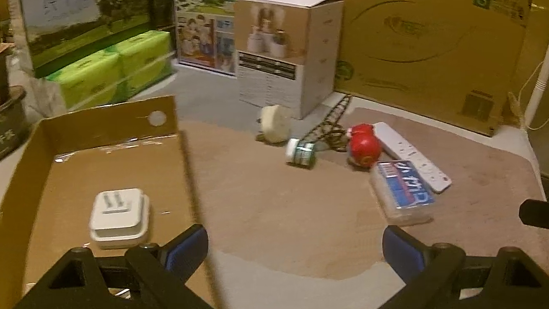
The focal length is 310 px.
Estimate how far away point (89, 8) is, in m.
0.42
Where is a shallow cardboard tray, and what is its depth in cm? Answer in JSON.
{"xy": [107, 122], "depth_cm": 38.3}
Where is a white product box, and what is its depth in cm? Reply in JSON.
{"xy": [287, 51], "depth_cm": 44.2}
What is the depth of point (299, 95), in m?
0.47
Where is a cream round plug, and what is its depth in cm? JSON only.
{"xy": [274, 128], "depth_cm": 41.9}
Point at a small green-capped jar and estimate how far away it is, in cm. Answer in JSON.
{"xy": [300, 151], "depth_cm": 39.1}
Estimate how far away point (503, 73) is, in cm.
43.0
